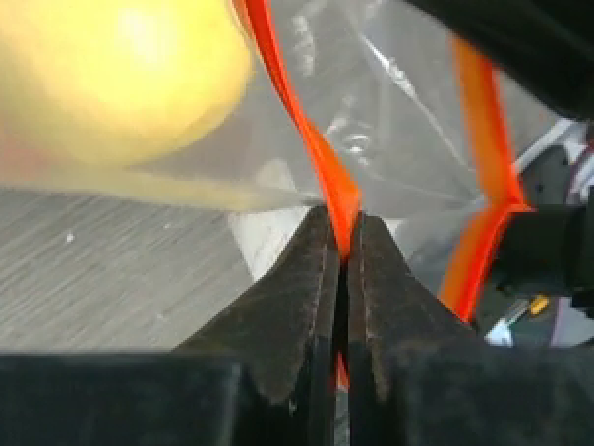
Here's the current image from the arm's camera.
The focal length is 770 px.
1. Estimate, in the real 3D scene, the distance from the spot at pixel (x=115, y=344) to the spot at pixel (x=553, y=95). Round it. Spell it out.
twenty-four centimetres
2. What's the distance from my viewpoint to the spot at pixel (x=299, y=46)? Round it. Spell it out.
forty-three centimetres
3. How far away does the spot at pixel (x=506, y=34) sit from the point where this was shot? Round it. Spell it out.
twenty-two centimetres
